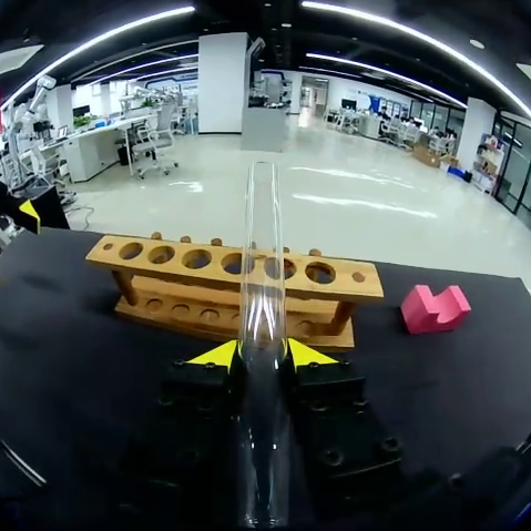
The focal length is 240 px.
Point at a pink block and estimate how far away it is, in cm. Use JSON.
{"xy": [428, 314], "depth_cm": 19.1}
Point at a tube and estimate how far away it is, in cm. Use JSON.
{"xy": [263, 422], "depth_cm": 8.1}
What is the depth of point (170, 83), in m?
4.382
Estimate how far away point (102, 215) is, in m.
1.822
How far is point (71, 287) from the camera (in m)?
0.223
